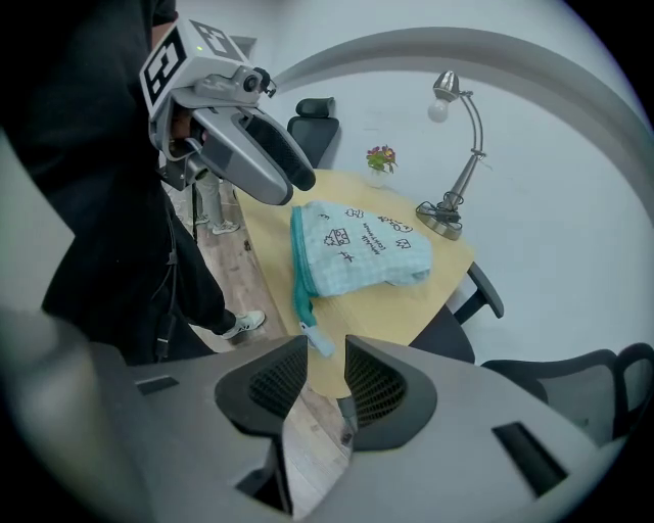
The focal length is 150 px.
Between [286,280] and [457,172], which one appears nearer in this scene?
[286,280]

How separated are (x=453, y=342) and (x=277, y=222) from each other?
25.59 inches

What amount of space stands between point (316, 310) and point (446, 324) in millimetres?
571

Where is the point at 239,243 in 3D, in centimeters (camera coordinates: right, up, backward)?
(-76.6, 15.5, -125.8)

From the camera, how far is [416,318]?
0.548 feet

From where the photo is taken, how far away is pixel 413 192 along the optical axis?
684 mm

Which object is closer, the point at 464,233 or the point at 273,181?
the point at 273,181

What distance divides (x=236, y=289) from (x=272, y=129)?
1.053 metres

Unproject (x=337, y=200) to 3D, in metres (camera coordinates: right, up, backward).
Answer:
(0.029, 0.152, -0.371)

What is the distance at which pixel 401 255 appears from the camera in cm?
15.9

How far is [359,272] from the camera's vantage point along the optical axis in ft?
0.506

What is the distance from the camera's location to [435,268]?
0.252 meters

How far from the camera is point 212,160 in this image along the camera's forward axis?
0.083 meters

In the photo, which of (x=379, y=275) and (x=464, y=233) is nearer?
(x=379, y=275)

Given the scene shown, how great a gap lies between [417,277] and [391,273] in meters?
0.039

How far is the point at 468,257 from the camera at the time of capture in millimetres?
324

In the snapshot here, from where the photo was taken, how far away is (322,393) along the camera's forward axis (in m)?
0.102

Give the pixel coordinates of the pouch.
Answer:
(358,242)
